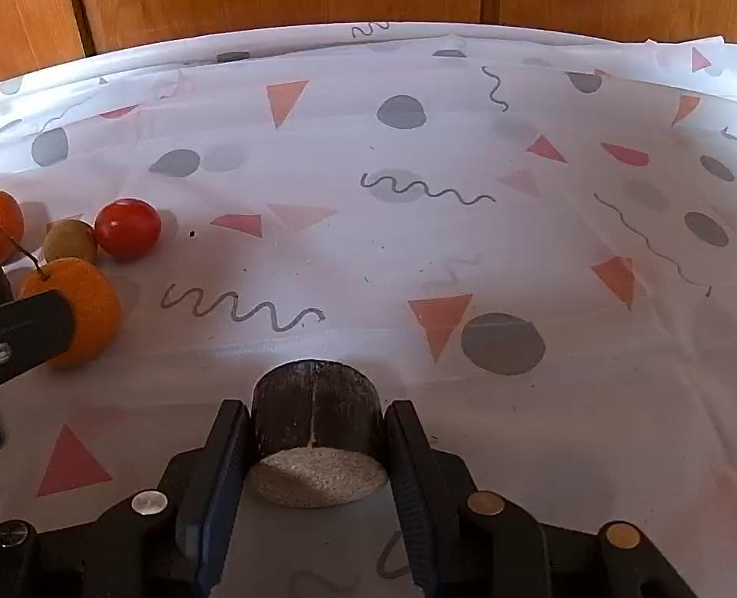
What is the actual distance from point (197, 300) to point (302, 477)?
0.312 ft

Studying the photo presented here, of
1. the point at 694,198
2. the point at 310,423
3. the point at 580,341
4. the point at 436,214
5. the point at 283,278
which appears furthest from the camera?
the point at 694,198

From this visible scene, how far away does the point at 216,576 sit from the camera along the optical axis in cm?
6.9

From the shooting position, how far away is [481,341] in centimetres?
16.1

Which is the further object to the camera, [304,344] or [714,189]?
[714,189]

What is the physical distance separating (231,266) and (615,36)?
47.4 centimetres

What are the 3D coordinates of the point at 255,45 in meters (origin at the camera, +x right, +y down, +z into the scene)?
(-0.095, -0.224, 0.366)

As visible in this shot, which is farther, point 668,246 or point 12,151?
point 12,151

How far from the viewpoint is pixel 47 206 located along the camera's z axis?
0.718 ft

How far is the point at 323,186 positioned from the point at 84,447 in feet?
0.533

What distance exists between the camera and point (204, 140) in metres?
0.264

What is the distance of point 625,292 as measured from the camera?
17.9 centimetres

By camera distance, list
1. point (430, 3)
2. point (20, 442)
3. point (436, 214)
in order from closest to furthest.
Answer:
point (20, 442) < point (436, 214) < point (430, 3)

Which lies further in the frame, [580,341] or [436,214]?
[436,214]

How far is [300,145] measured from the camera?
25.8 centimetres

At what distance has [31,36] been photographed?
32.3cm

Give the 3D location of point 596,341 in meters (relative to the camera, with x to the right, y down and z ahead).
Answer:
(0.085, 0.016, 0.161)

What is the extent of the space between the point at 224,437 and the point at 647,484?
124mm

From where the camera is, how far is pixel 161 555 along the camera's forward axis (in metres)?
0.064

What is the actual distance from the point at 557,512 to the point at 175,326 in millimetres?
142

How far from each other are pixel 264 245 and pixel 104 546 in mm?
152

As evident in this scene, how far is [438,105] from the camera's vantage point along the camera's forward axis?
0.277 m

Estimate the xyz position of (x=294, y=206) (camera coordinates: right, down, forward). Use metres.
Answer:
(-0.034, -0.043, 0.219)
